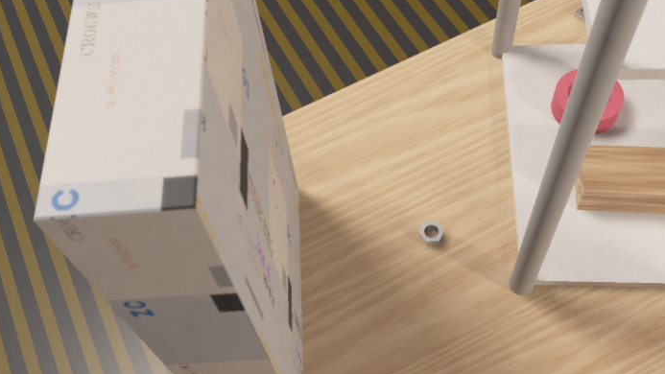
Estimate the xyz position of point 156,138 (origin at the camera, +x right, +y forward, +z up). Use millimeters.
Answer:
(-57, 240, 16)

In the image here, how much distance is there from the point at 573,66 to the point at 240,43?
0.37 metres

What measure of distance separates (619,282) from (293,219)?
0.752 feet

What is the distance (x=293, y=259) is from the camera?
50.6 centimetres

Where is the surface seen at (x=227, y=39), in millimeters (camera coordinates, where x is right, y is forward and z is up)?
(-43, 308, 61)

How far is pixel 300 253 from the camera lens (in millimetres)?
561

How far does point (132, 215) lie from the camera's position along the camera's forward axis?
0.23m

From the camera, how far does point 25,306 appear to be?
1346mm

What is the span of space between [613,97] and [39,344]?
3.576ft

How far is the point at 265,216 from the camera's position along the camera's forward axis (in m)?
0.38

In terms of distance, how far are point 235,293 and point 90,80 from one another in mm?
96

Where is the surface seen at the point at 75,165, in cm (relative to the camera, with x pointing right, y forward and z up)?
(-8.3, 23.8, 0.7)

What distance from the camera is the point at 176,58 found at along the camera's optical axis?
257 millimetres

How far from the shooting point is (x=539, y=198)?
0.42m

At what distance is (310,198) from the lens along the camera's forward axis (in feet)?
1.92

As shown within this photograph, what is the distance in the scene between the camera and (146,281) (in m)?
0.27

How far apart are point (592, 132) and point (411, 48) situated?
49.12 inches
